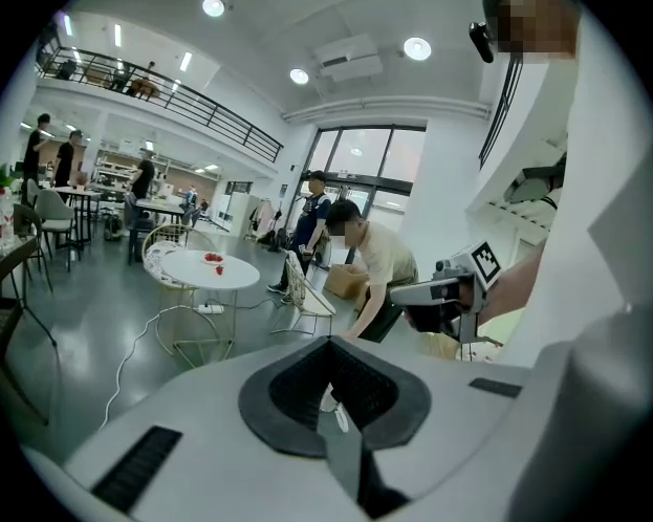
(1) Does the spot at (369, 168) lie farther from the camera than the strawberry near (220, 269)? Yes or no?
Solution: yes
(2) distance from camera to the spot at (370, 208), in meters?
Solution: 3.807 m
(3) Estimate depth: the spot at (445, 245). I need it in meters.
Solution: 2.655 m
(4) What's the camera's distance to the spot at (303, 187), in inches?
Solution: 188.9 in
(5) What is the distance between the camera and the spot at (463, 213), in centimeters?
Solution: 245.2 cm
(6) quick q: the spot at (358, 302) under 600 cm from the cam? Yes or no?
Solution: yes
